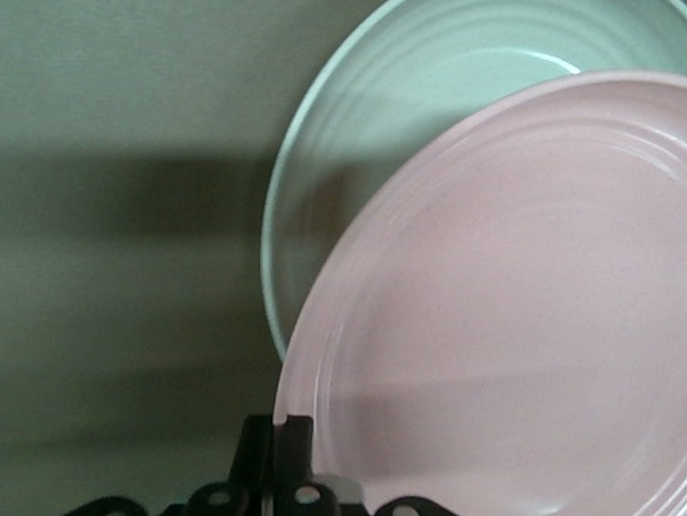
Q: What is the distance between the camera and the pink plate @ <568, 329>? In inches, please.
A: 7.4 inches
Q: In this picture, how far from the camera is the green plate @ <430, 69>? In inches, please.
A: 7.9 inches
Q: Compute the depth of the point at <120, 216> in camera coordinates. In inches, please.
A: 7.5 inches
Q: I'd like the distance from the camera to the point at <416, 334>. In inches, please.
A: 6.7 inches
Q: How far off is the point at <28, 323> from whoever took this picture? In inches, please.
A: 7.5 inches
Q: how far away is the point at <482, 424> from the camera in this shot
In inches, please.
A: 7.4 inches
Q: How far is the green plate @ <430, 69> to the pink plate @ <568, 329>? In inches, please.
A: 3.8 inches
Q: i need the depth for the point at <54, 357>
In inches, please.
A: 7.8 inches
